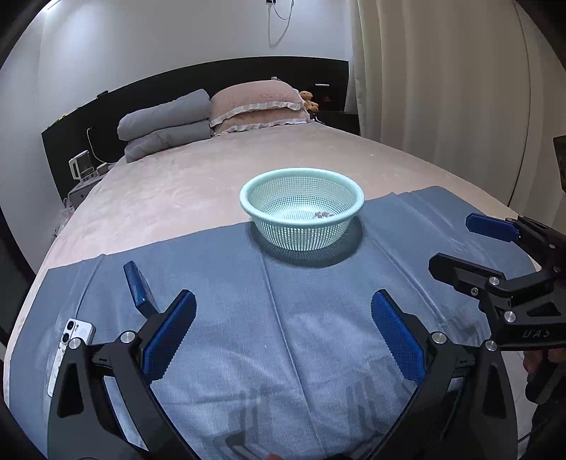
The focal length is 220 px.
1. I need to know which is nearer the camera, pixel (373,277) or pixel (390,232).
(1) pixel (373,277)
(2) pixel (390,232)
1
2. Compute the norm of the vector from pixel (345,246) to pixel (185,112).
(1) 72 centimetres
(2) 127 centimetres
2
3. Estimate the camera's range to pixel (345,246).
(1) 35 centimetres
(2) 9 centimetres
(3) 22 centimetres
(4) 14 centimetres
1
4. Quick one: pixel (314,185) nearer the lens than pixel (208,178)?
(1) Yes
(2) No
1
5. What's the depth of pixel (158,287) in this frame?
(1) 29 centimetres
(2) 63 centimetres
1
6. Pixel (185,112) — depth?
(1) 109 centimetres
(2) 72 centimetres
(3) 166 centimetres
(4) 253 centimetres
1
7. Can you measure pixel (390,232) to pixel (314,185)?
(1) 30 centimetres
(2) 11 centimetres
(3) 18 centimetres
3
